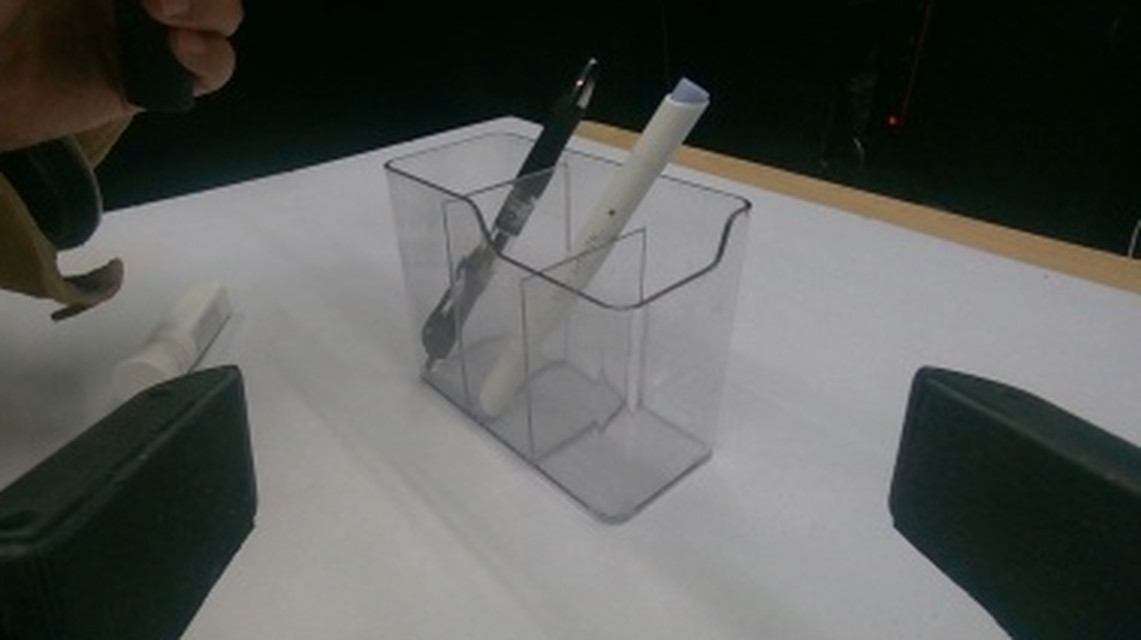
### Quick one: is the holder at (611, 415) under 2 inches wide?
no

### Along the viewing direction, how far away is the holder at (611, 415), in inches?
8.0 inches

